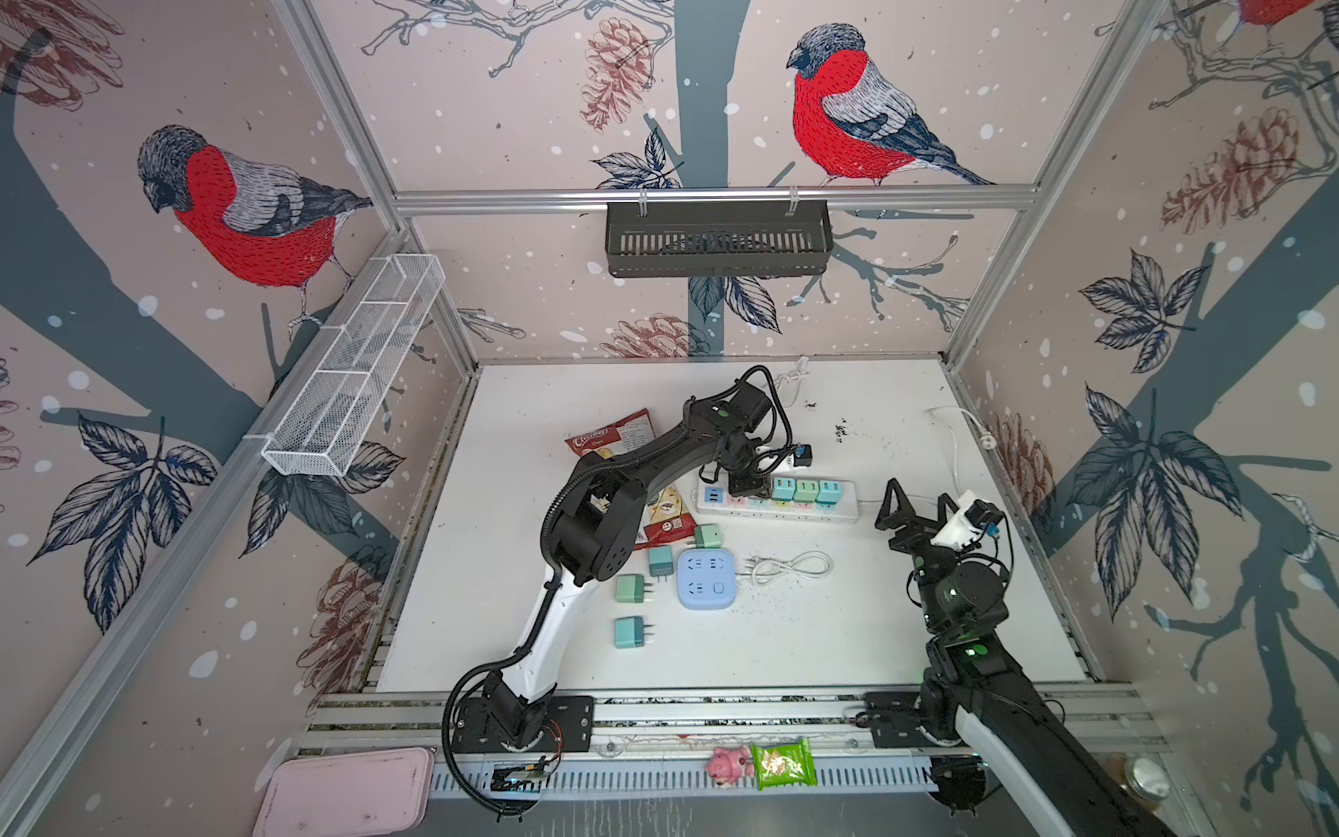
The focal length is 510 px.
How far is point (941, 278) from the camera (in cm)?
109.6
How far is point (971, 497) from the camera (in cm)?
67.7
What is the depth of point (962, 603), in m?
0.60
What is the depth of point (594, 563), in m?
0.57
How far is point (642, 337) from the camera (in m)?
1.24
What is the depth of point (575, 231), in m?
1.02
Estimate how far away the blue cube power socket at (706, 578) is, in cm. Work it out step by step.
Physical span ≈ 10.6 cm
Edge pixels: (676, 578), (737, 578)
Span in the image = 737 - 676 = 61 px
Distance = focal length * physical span / span in the image = 510 * 10.6 / 61 = 88.6 cm
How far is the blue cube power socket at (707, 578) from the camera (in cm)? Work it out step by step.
Physical span ≈ 10.1 cm
Edge pixels: (707, 547), (707, 609)
Span in the image = 609 - 547 = 62 px
Distance = focal length * physical span / span in the image = 510 * 10.1 / 62 = 83.1 cm
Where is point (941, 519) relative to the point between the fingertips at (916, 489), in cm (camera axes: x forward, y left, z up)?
0.5, -4.2, -4.8
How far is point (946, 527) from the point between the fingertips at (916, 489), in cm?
10.7
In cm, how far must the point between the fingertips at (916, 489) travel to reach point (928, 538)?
10.8
